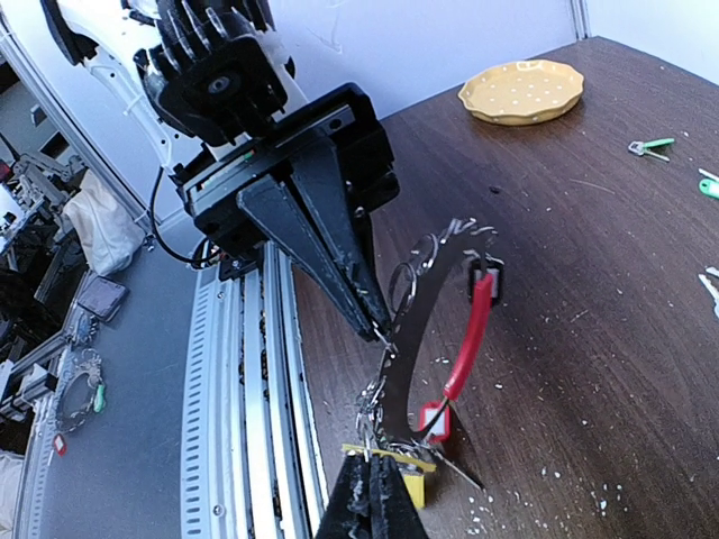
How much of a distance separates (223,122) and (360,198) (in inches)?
3.37

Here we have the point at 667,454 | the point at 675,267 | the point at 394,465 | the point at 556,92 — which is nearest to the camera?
the point at 394,465

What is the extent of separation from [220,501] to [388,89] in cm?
69.0

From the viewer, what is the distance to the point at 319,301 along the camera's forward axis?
0.404 meters

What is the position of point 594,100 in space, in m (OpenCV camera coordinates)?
(0.332, -0.240, 0.447)

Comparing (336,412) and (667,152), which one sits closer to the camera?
(336,412)

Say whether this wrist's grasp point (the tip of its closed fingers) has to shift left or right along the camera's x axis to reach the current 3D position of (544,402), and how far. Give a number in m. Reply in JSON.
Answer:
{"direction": "right", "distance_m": 0.129}

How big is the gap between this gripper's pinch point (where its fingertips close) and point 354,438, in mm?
213

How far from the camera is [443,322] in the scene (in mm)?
327

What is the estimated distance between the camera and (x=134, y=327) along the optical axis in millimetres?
524

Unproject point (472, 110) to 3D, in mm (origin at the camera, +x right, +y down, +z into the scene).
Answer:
(155, -224, 504)

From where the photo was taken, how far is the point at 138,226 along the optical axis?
2.281 ft

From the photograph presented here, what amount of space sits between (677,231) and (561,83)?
323 mm

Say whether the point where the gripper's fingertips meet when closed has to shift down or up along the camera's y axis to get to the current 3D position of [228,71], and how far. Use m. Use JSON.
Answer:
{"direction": "up", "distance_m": 0.112}

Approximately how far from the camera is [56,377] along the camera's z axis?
533mm

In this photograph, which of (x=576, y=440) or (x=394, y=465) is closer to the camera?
(x=394, y=465)

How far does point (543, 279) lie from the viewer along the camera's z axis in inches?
12.28

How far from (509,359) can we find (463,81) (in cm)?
60.2

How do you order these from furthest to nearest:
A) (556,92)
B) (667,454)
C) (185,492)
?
1. (556,92)
2. (185,492)
3. (667,454)

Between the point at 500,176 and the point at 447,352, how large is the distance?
0.227 metres

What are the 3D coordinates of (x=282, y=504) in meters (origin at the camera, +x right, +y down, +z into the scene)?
(-0.068, 0.196, 0.268)

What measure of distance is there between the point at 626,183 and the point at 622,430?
0.261 m

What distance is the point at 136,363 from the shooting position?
0.461m

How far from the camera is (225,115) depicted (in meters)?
0.115

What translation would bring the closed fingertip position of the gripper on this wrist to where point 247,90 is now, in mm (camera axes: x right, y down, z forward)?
(-40, -112, 19)

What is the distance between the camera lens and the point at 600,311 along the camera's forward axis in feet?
0.883
